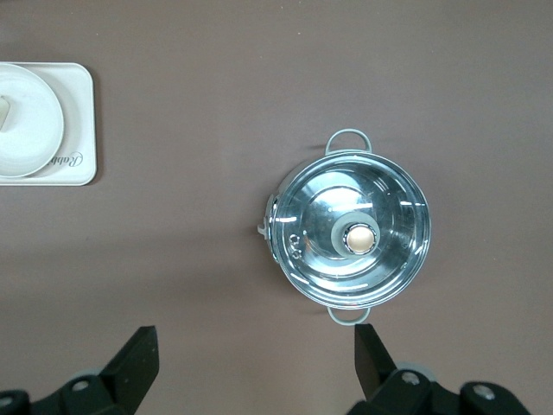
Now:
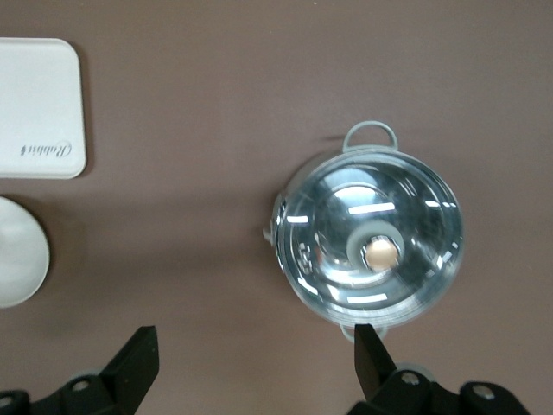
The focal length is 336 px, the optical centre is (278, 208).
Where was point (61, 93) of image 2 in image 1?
[76, 110]
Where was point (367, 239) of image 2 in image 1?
[348, 227]
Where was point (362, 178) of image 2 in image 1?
[342, 180]
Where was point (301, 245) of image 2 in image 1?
[292, 235]
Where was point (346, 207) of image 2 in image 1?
[330, 205]
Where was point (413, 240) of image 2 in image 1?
[388, 230]
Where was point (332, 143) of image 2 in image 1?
[316, 152]
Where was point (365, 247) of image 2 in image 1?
[346, 234]
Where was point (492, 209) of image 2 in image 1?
[457, 206]
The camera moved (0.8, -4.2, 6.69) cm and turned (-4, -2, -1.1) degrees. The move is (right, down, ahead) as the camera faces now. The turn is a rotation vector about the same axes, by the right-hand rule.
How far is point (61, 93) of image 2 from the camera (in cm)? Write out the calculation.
Match in image 1: (76, 110)
Lens distortion: small
Corrected for the turn = (76, 110) rotated by (4, 2, 1.1) degrees = (89, 82)
Parallax in x = 89 - 61 = 28 px
Pixels from centre = 89 - 278 = -189 px
Depth = (focal length · move right - pixels from centre · move ahead) / parallax = (336 · 0.8 - (-189) · 6.69) / 28 = (268.8 - (-1264.41)) / 28 = 1533.21 / 28 = 54.8 cm
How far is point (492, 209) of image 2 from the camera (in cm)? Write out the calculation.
Match in image 1: (457, 206)
Lens distortion: small
Corrected for the turn = (457, 206) rotated by (4, 2, 1.1) degrees = (473, 186)
Parallax in y = 186 - 209 = -23 px
Pixels from centre = 186 - 208 = -22 px
Depth = (focal length · move down - pixels from centre · move ahead) / parallax = (336 · (-4.2) - (-22) · 6.69) / (-23) = (-1411.2 - (-147.18)) / (-23) = -1264.02 / (-23) = 55.0 cm
